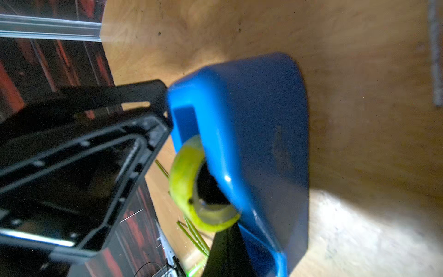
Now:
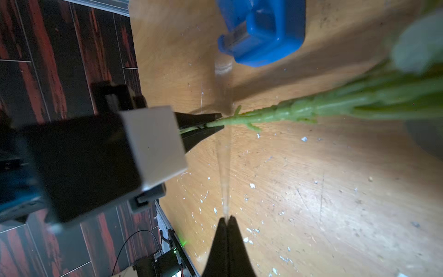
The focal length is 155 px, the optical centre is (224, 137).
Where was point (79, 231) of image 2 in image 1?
[84, 267]
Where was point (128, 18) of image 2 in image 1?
[100, 43]
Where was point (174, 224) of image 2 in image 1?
[177, 253]
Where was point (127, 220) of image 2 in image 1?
[131, 246]
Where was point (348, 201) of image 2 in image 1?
out of view
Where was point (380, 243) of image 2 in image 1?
out of view
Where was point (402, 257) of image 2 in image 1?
out of view
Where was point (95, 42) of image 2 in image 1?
[70, 80]
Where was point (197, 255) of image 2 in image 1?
out of view
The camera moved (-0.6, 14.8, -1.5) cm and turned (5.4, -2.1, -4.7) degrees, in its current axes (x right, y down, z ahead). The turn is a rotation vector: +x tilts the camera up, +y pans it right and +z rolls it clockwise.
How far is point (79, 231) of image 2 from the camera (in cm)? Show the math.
Same point in image 1: (84, 267)
Lens distortion: small, but non-square pixels can throw off triangulation
Estimated depth ~ 59.2 cm
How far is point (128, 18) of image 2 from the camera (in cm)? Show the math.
Same point in image 1: (100, 43)
Lens distortion: small, but non-square pixels can throw off triangulation
Estimated depth ~ 58.7 cm
